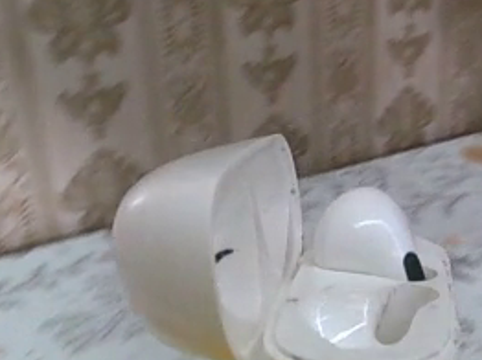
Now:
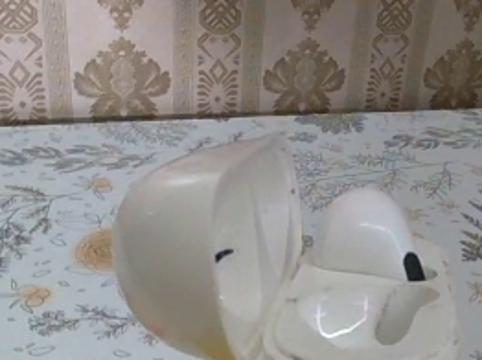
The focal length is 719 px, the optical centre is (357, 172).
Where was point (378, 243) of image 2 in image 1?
moved
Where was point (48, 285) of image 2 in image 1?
out of view
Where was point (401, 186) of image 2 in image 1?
hidden
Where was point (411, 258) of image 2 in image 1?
on the gripper
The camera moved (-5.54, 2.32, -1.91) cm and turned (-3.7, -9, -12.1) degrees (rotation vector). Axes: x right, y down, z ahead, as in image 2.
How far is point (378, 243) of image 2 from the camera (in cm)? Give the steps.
Match in image 1: it moved, so can't triangulate
Depth ≈ 8.8 cm
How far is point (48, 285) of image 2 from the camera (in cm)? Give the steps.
Match in image 1: out of view, so can't triangulate
Depth ≈ 37.2 cm
